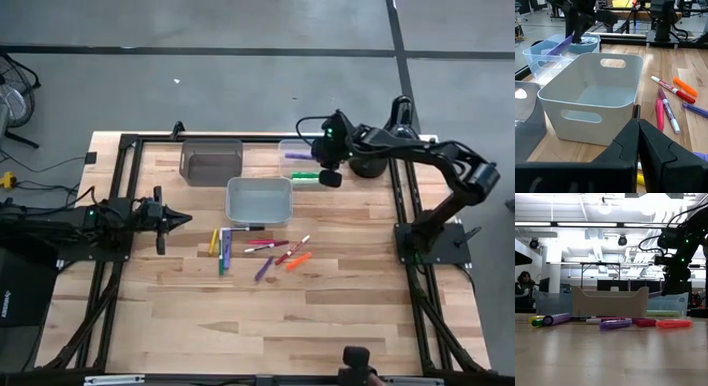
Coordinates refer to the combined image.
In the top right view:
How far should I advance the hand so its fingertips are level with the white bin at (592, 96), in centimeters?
The white bin at (592, 96) is 29.0 cm ahead.
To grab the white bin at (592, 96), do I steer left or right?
The answer is left.
